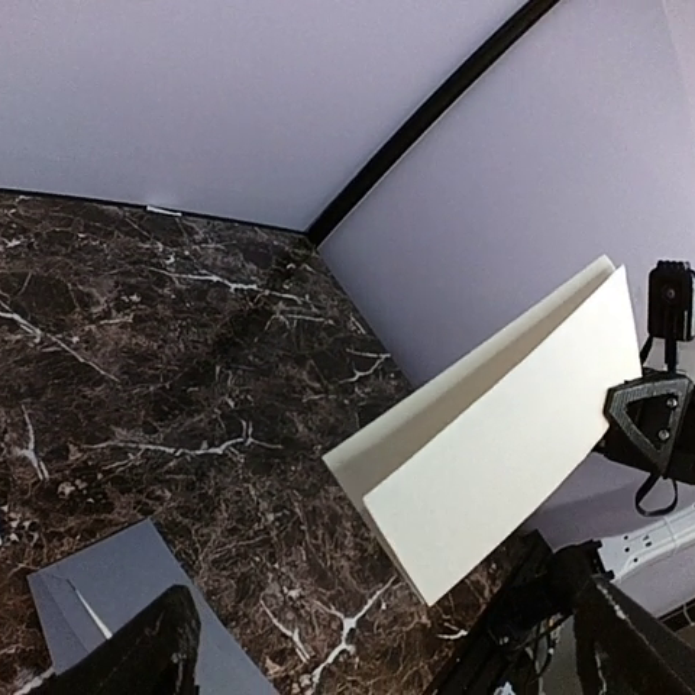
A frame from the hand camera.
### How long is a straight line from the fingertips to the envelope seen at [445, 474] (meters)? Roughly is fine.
0.10

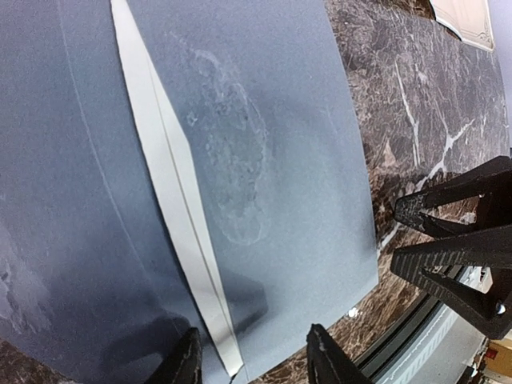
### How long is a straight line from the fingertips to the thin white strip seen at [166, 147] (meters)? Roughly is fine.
0.07

